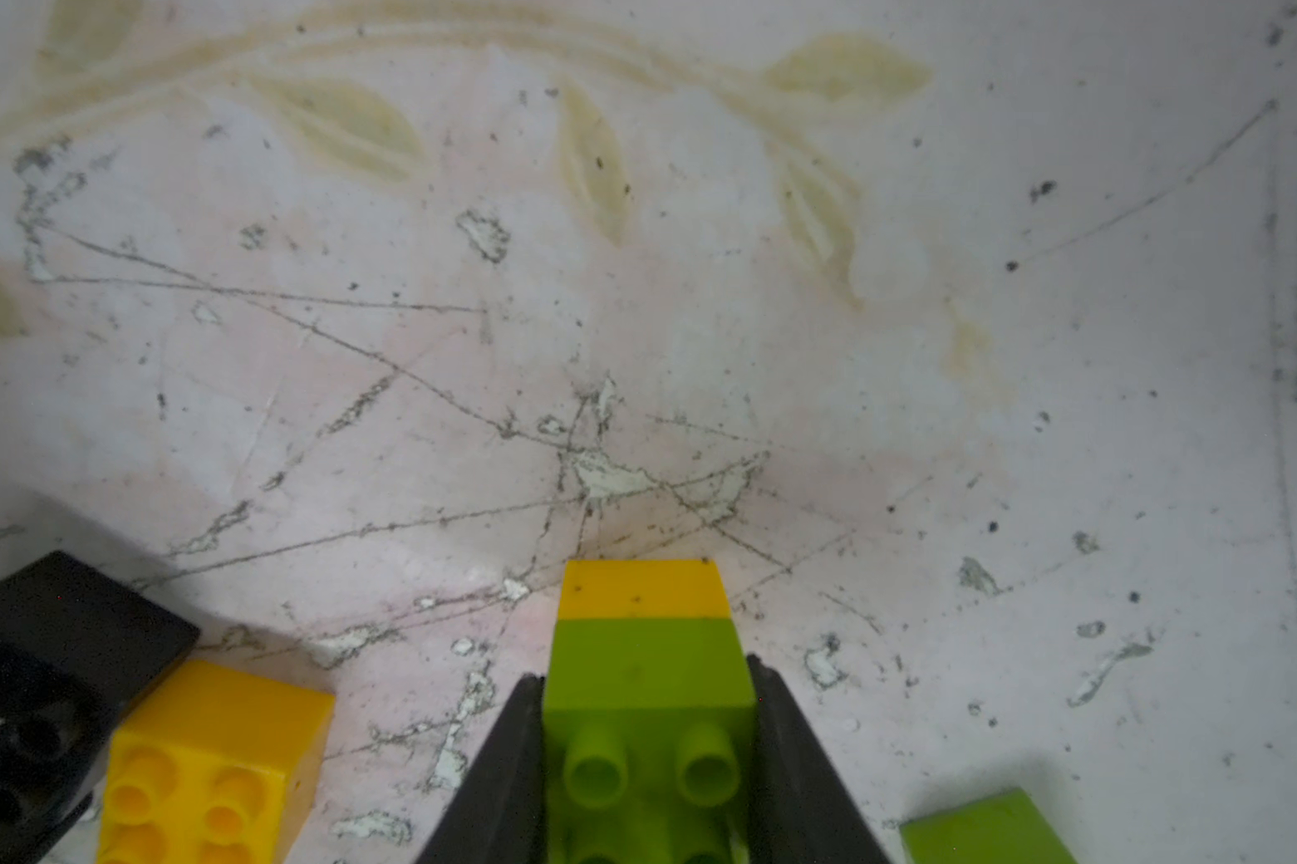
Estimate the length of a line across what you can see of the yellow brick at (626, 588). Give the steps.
Actual span ≈ 3.1 cm
Edge pixels: (563, 590), (723, 587)
Span in pixels = √((723 − 563)² + (590 − 587)²) = 160 px
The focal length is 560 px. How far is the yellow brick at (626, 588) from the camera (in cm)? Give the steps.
Distance from the camera = focal length × actual span ÷ span in pixels = 560 × 3.1 ÷ 160 = 10.8 cm
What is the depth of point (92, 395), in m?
0.105
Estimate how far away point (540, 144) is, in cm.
9.9
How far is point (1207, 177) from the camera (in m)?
0.106
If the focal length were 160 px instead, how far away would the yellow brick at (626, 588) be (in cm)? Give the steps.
Distance from the camera = focal length × actual span ÷ span in pixels = 160 × 3.1 ÷ 160 = 3.1 cm
